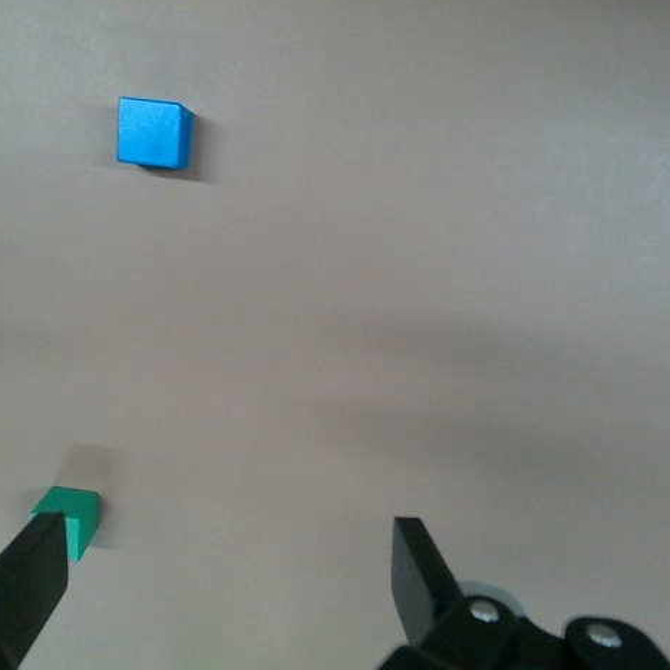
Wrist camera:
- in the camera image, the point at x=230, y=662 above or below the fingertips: below
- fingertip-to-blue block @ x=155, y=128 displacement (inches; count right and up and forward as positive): (-3, +7, +11)
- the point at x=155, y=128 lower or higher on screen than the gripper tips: higher
